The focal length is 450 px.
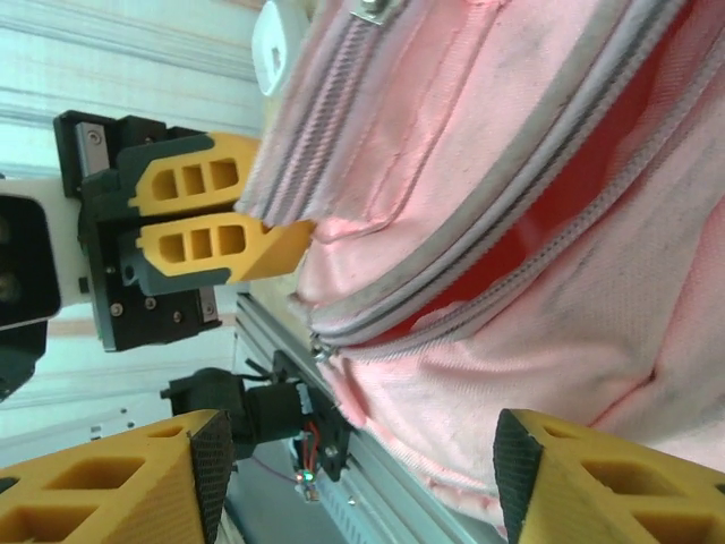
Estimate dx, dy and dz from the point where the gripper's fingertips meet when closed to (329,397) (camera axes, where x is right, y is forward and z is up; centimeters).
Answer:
(-3.4, 39.0, -10.5)

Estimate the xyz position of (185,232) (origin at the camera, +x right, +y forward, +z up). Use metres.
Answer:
(-0.063, 0.161, 0.013)

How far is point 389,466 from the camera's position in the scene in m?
0.39

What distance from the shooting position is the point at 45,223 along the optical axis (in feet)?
0.53

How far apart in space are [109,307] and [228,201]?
0.06 meters

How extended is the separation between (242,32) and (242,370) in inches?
21.62

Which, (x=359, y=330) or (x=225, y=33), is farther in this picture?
(x=225, y=33)

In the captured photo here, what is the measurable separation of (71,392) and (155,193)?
68.4 cm

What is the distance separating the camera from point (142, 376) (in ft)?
2.44

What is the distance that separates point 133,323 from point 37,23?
0.61 meters

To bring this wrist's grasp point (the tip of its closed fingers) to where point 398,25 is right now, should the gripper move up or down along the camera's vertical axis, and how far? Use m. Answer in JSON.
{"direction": "up", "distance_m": 0.082}

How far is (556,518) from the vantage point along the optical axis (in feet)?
0.22

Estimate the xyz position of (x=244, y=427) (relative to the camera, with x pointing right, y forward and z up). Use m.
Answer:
(-0.117, 0.451, -0.161)

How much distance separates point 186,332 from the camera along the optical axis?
20.1 centimetres

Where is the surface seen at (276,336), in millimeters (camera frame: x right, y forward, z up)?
(-116, 625, -93)

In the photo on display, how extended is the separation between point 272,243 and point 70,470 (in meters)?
0.10

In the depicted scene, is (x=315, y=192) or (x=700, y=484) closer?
(x=700, y=484)

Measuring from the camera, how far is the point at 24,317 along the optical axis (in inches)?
5.88

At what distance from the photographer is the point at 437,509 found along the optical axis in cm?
33.0

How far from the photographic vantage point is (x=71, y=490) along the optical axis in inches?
2.42

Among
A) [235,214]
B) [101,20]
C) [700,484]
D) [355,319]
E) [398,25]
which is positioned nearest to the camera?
[700,484]

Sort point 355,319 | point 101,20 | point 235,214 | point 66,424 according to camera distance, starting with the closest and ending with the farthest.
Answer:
point 355,319, point 235,214, point 66,424, point 101,20

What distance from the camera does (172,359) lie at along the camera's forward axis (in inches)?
30.05

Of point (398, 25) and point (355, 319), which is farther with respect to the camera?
point (355, 319)

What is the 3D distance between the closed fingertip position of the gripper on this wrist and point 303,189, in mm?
55

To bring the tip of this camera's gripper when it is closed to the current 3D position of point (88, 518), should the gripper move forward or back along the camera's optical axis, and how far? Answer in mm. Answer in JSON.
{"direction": "back", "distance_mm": 38}

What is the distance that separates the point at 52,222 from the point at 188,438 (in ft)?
0.43
